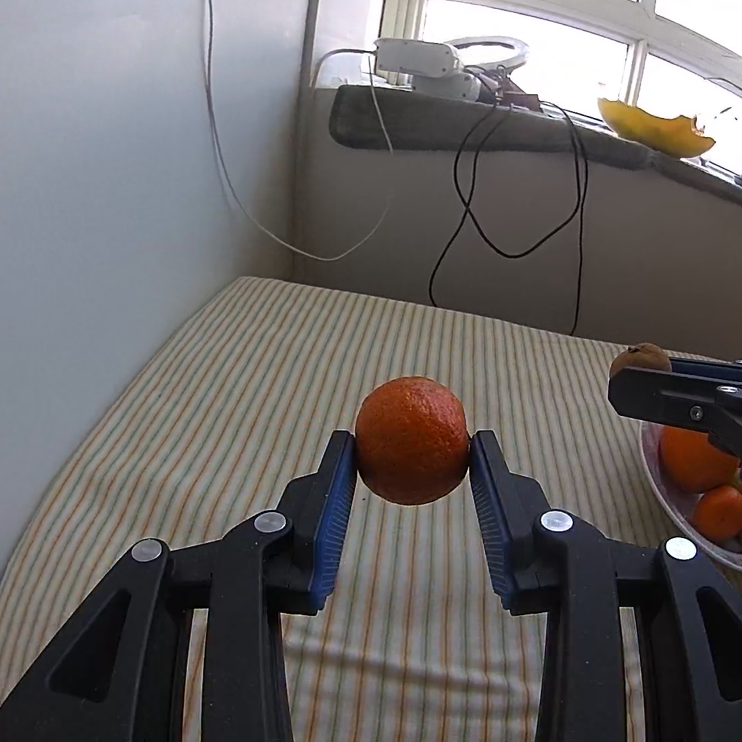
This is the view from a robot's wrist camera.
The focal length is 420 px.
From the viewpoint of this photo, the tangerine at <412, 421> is 10.3 centimeters away.
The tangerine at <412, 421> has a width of 2.9 centimeters.
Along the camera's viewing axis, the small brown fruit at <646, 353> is 13.7 centimeters out.
